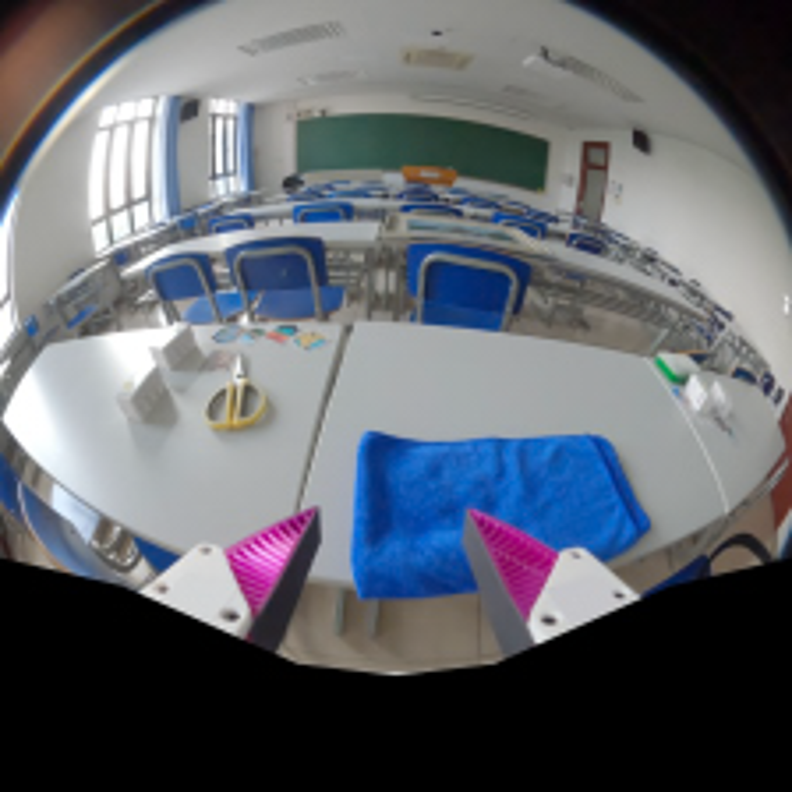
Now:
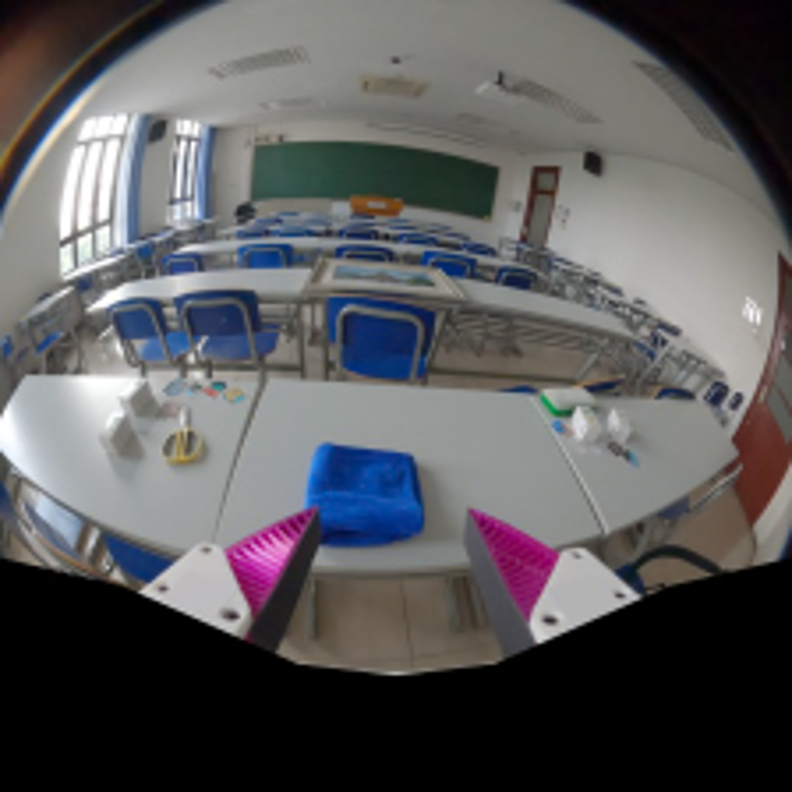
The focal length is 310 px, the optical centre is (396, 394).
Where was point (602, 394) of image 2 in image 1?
[700, 365]
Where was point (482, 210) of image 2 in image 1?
[535, 182]
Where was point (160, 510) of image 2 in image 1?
[199, 500]
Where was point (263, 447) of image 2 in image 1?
[360, 403]
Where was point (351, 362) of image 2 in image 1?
[434, 318]
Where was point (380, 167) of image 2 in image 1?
[429, 138]
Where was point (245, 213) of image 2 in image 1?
[293, 185]
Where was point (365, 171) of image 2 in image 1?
[415, 142]
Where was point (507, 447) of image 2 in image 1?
[644, 412]
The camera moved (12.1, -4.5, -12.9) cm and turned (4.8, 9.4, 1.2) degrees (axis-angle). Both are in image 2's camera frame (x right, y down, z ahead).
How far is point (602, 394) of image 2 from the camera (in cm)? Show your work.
Match in image 1: (700, 365)
Lens distortion: too large to triangulate
Depth by eye ≈ 78.4 cm
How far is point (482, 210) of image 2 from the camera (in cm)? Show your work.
Match in image 1: (535, 182)
Lens distortion: too large to triangulate
Depth by eye ≈ 629.1 cm
